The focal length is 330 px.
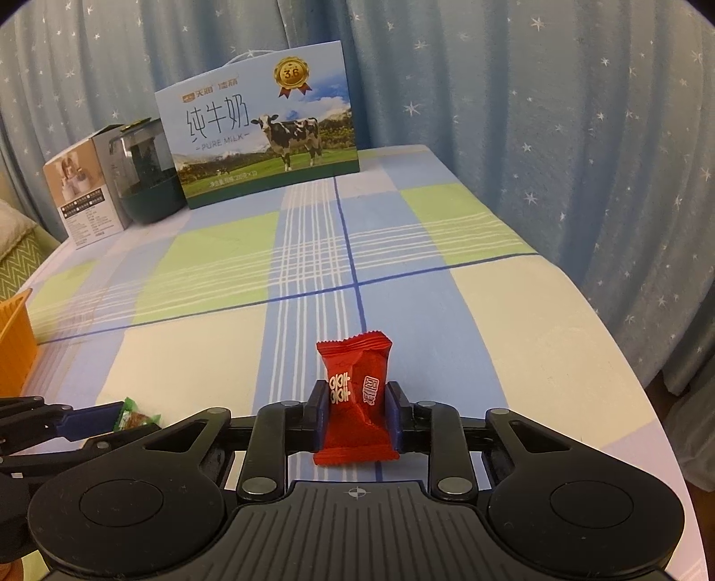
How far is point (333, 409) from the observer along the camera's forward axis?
0.129 metres

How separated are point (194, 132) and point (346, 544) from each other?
20.10 inches

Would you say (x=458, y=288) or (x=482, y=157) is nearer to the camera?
(x=458, y=288)

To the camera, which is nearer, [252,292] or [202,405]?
[202,405]

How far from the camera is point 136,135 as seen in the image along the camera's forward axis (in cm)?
37.9

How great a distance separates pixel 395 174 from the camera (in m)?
0.440

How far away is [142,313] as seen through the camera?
0.280 metres

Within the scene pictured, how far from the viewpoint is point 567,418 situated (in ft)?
0.506

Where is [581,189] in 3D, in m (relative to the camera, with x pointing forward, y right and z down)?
(0.579, 0.493, -0.263)

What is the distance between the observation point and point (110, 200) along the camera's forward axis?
1.418ft

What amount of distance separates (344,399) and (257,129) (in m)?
0.421

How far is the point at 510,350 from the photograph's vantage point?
0.649ft

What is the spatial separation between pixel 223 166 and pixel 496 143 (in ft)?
1.649

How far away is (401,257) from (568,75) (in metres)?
0.543

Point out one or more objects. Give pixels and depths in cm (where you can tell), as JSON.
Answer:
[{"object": "orange basket", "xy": [16, 344]}, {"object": "red snack packet", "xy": [358, 398], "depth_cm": 13.0}]

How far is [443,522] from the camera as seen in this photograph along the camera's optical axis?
47mm

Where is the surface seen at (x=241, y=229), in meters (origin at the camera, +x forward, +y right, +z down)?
(0.373, -0.135, -0.095)

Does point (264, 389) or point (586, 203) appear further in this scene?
point (586, 203)
